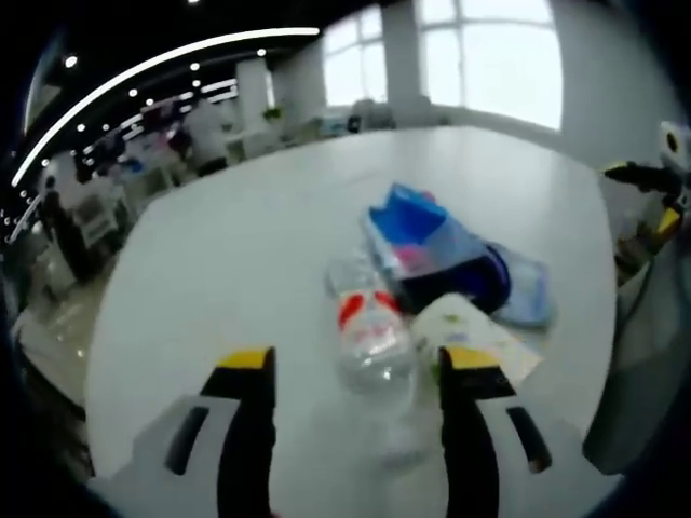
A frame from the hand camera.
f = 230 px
Looking through the camera, the blue tissue pack at (x=417, y=232) is about 22.0 cm away.
The nearer to the camera, of the plastic bottle at (x=370, y=325) and the paper cup at (x=476, y=336), is the paper cup.
The flat blue plastic packet at (x=529, y=296) has a depth from the camera of 19.0 cm.
In this image, the depth of the point at (x=439, y=83) is roughly 209.3 cm.
Checking the point at (x=249, y=154) against the point at (x=506, y=297), the one with less depth is the point at (x=506, y=297).
The point at (x=422, y=243) appears at a camera distance of 20.0 cm.
Between the point at (x=408, y=59) and the point at (x=159, y=298), the nearer to the camera turns out to be the point at (x=159, y=298).
The distance of the plastic bottle at (x=370, y=325) from the flat blue plastic packet at (x=529, y=296) is about 18.2 cm.
